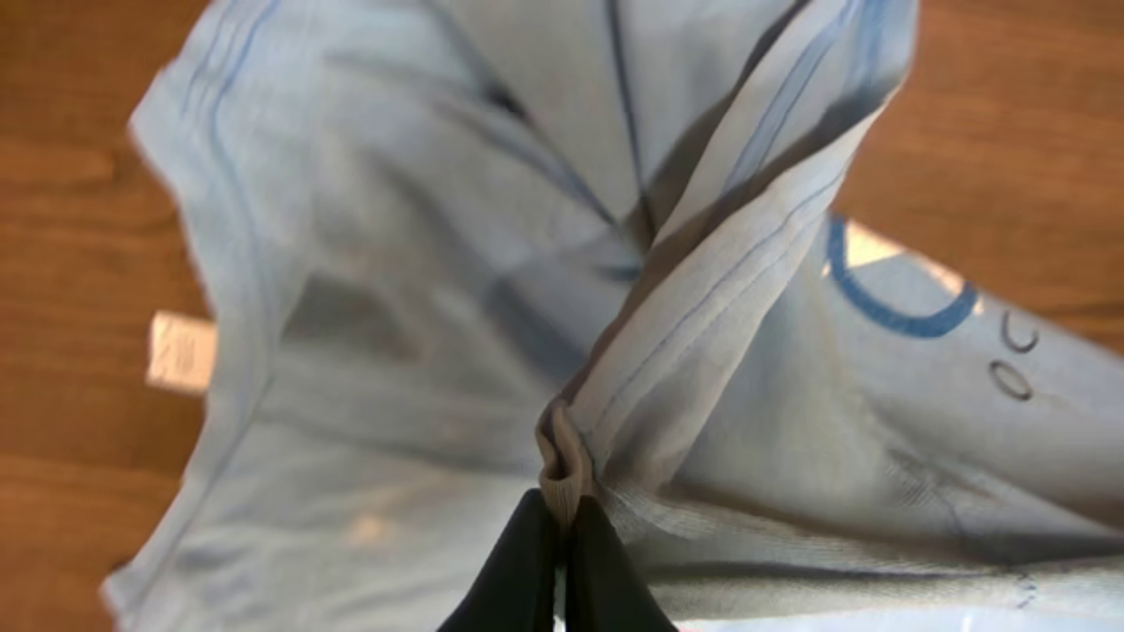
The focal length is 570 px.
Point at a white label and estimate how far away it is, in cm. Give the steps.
Pixel: (181, 334)
Endpoints: (150, 347), (214, 359)
Size in pixels = √((214 − 150)² + (359 − 347)²) = 65 px
Actual size ≈ 2.4 cm
Distance = focal length × actual size ÷ size in pixels = 570 × 2.4 ÷ 65 = 21.0 cm
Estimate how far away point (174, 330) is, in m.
0.205
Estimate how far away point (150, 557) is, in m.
0.229
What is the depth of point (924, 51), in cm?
18.1
